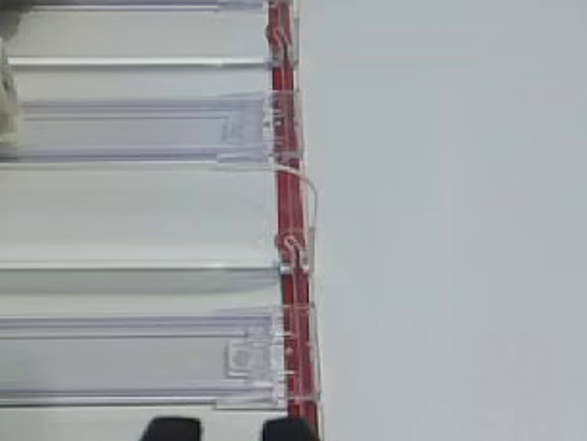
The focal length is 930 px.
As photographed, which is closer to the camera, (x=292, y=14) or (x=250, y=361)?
(x=250, y=361)

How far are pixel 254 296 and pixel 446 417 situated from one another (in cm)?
8.2

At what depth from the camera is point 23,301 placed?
1.121 feet

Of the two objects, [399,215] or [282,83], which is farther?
[282,83]

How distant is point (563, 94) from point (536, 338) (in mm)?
135

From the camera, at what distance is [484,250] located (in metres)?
0.369

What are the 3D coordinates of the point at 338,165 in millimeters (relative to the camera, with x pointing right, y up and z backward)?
(19, 23, -395)

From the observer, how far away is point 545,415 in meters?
0.323

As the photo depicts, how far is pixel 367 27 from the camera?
45.5cm

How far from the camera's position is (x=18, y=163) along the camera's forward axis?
0.386 meters

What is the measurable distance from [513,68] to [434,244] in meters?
0.115

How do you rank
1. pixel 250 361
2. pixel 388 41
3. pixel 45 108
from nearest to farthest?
pixel 250 361 < pixel 45 108 < pixel 388 41

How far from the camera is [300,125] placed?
40.9 cm

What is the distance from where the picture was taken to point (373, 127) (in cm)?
41.1

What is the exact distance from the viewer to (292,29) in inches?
17.76

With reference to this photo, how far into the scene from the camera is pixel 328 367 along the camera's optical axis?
33.0 centimetres

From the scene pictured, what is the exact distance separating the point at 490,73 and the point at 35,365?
0.796 feet

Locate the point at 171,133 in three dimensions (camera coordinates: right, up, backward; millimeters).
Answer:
(-52, 37, -402)

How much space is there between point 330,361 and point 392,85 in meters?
0.151

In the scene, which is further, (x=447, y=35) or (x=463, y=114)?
(x=447, y=35)

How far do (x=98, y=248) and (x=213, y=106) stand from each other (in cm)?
9.1

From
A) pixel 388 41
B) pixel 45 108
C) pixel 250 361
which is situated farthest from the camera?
pixel 388 41

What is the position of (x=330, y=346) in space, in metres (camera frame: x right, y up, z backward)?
(0.013, -0.045, -0.336)
